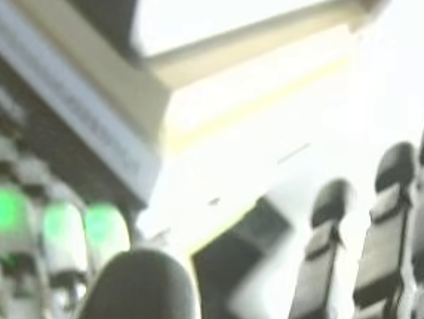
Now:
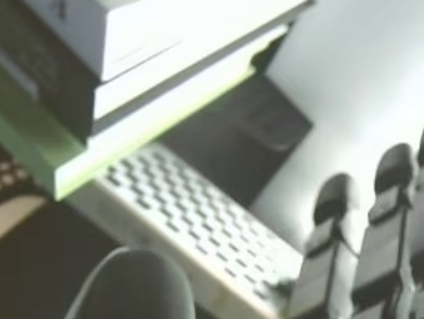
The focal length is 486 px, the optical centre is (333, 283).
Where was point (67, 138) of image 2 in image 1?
hidden
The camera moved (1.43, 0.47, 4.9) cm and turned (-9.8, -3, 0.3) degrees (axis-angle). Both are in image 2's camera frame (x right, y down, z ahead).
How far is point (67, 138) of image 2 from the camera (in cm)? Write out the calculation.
Match in image 1: hidden, so can't triangulate
Estimated depth ≈ 22.8 cm
